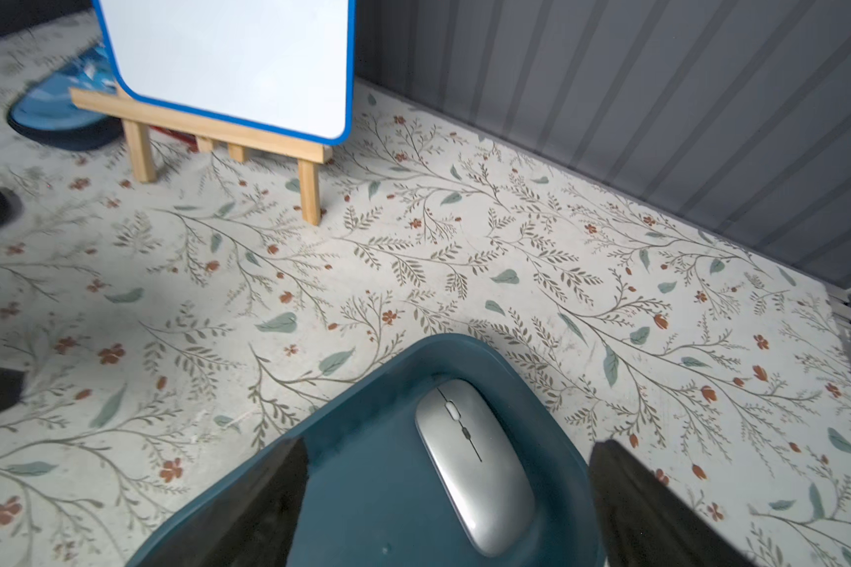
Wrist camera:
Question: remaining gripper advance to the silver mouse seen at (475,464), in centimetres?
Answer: About 9.1 centimetres along the axis.

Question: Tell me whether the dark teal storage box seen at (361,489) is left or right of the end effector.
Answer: Hmm, left.

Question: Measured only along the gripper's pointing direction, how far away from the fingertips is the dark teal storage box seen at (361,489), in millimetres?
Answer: About 83 millimetres along the axis.

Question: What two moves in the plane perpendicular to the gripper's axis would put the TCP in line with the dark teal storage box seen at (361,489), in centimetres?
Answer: Move 6.6 centimetres to the left and 15.0 centimetres down.

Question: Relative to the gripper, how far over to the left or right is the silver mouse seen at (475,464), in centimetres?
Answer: Close to 1.5 centimetres to the right.

